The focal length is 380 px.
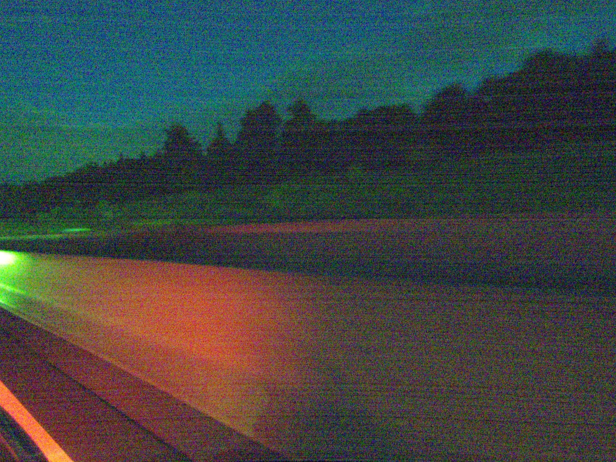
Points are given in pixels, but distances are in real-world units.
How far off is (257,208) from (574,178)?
29.0 meters

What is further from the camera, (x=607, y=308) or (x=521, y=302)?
(x=521, y=302)

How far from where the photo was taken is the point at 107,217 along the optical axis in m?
65.3

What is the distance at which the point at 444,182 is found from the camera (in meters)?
29.9

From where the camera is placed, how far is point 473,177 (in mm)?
29044

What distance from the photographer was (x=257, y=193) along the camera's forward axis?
154 feet

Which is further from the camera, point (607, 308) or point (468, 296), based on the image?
point (468, 296)

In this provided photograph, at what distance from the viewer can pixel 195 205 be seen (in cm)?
5359

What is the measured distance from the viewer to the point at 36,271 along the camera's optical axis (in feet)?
23.6

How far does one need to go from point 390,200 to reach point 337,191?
23.9 ft

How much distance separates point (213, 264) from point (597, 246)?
15.6ft

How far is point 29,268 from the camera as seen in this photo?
765 centimetres

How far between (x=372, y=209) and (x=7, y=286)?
25.5 metres

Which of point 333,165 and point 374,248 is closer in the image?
point 374,248

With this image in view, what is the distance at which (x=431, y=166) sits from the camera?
34645 mm

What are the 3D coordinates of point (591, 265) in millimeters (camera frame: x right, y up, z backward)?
(2177, -258, -2940)

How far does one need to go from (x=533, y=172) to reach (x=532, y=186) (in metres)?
2.23

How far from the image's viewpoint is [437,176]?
31364 mm

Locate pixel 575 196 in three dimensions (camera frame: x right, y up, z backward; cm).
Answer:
(1502, 190, -2151)

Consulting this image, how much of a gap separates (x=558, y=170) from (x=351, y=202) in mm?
15220

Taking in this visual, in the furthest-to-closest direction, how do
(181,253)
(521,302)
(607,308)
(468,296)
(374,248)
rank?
(181,253), (374,248), (468,296), (521,302), (607,308)

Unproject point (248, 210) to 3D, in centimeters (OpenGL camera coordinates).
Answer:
(-666, 231, -4324)

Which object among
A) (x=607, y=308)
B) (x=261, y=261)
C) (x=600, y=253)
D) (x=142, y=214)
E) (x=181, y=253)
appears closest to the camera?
(x=607, y=308)
